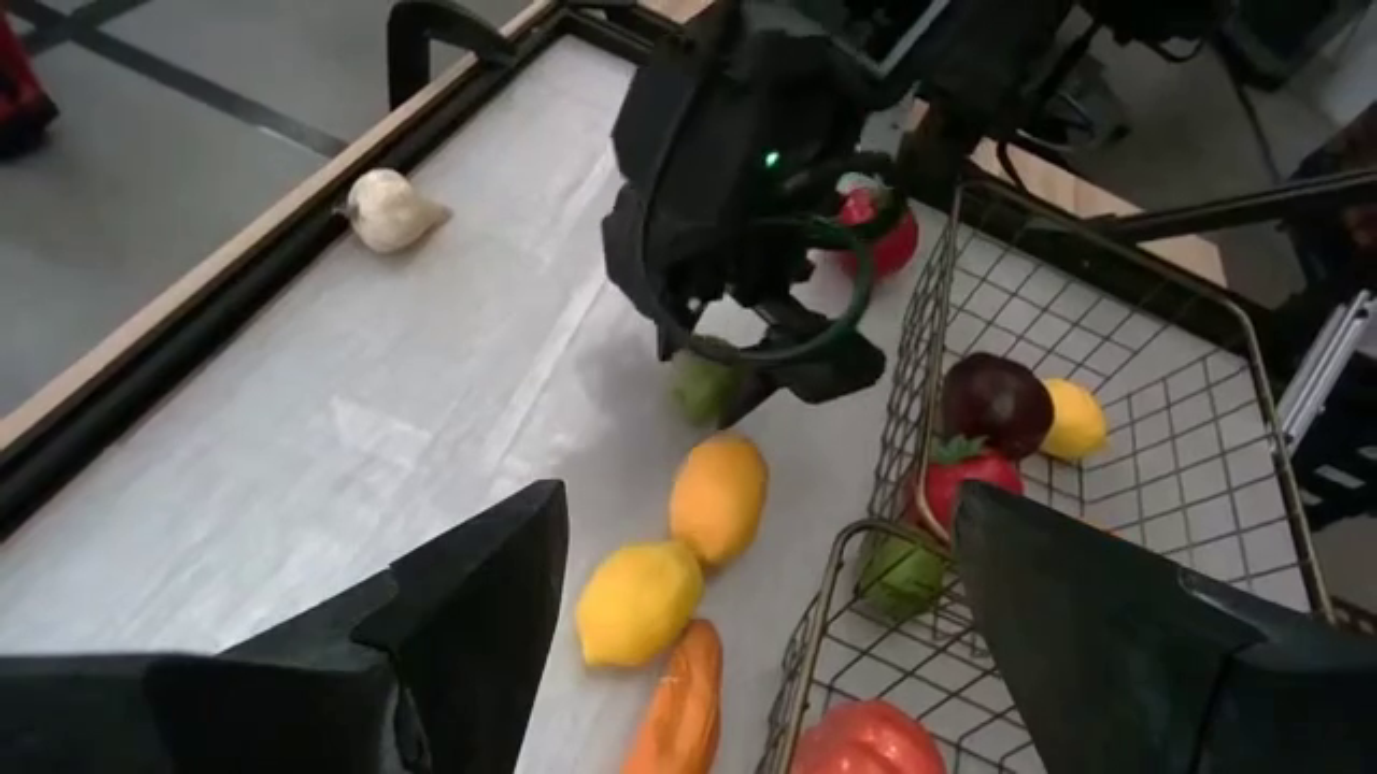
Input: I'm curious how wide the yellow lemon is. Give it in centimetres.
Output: roughly 5.8 cm
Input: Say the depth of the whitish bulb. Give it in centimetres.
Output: Depth: 42.9 cm.
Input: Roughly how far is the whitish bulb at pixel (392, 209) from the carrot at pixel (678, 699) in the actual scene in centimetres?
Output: It's about 33.0 cm.
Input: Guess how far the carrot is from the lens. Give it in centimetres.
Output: The depth is 32.1 cm.
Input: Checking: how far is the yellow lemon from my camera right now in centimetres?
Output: Maybe 32.9 cm.
